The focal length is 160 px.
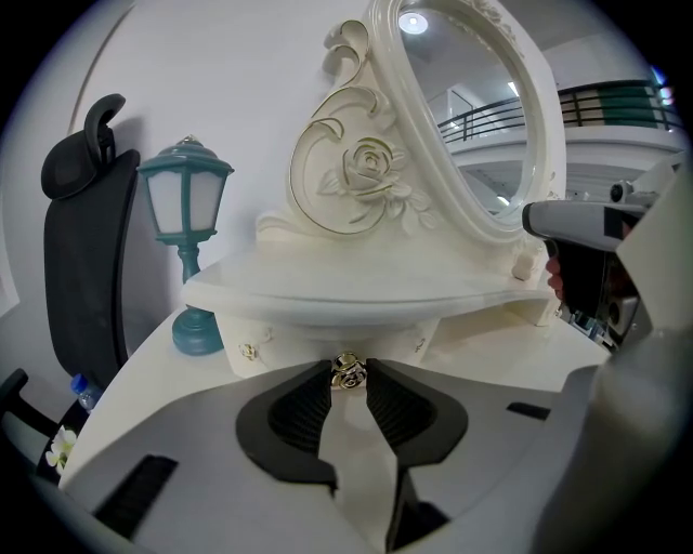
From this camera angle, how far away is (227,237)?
0.20 meters

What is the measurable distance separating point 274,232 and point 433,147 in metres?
0.22

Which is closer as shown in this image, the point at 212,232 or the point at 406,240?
the point at 212,232

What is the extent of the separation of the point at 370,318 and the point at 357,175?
146 mm

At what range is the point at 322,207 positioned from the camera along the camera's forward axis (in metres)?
0.17

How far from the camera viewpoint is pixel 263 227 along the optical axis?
0.560 ft

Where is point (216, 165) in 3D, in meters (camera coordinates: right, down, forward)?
(-0.097, -0.084, 0.089)

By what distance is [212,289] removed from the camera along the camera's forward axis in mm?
67

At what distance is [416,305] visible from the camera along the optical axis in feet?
0.27

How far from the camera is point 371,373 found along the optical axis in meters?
0.10

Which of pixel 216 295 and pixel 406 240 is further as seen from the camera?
pixel 406 240

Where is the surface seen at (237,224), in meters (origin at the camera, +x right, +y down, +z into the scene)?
(-0.150, -0.073, 0.198)

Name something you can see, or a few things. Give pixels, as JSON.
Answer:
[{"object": "black office chair", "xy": [81, 269]}, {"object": "small drawer", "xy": [374, 343]}, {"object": "teal lamp", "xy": [190, 249]}]

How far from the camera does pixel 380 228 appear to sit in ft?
0.65

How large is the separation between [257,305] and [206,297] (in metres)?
0.03

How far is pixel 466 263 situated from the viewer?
0.25 metres

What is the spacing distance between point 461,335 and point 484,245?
17.2cm

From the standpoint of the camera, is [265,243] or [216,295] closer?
[216,295]
